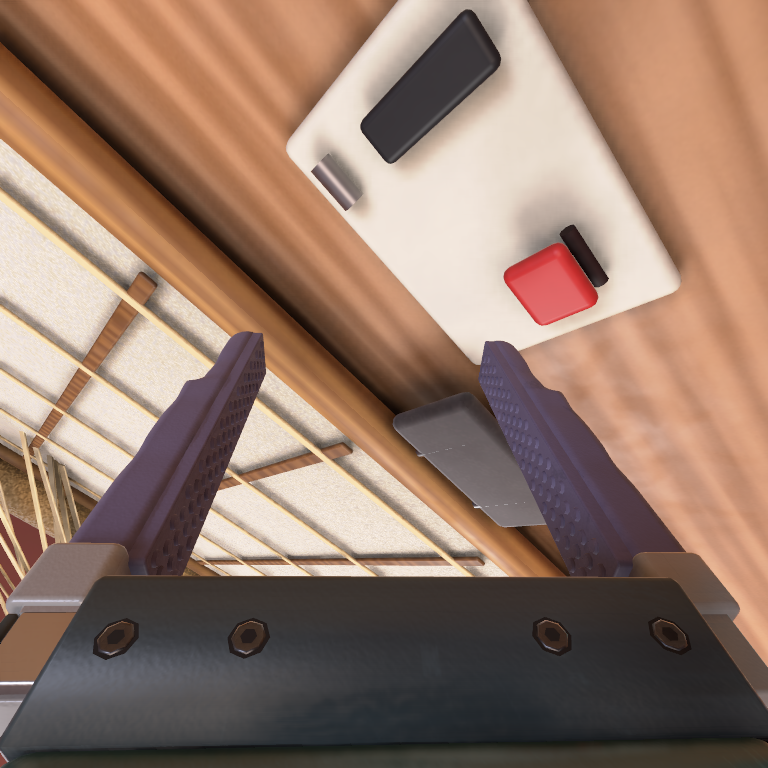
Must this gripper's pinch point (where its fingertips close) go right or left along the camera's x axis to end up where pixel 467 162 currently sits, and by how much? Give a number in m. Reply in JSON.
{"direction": "right", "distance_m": 0.034}

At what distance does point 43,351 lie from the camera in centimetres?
39.4

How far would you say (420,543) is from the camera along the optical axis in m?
0.414

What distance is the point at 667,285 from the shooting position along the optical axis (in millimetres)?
170

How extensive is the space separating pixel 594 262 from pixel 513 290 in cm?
3.1

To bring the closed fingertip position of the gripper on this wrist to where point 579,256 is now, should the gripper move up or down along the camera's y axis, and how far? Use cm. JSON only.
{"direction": "up", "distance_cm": 3.7}

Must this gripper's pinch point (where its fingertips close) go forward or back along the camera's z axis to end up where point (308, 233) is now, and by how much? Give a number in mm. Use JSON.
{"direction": "forward", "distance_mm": 55}

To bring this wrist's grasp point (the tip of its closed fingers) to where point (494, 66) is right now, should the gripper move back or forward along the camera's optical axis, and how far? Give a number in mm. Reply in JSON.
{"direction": "back", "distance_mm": 36}

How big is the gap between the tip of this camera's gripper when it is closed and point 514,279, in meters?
0.061

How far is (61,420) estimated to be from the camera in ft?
1.694

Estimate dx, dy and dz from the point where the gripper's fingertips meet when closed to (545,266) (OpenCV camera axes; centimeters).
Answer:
(6.2, -3.3, -0.6)

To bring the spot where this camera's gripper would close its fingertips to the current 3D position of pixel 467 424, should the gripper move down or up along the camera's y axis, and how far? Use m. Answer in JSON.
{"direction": "down", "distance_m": 0.032}

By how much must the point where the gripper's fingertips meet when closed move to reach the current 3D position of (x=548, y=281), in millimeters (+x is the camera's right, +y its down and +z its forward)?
(65, -28, -2)

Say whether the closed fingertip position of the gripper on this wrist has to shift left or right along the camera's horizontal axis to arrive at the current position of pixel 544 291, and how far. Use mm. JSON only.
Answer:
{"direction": "right", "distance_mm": 65}

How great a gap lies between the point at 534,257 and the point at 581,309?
2.8cm

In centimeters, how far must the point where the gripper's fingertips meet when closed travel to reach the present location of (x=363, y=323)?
9.2

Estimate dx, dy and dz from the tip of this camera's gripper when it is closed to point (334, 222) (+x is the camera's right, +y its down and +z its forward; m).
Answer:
(-0.020, -0.067, 0.045)

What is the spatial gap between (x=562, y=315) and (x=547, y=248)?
0.028m

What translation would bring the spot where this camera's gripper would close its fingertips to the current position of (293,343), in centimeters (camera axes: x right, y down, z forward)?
(-4.6, -1.2, 7.7)

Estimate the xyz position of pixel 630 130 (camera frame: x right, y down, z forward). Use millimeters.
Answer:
(81, -84, 147)
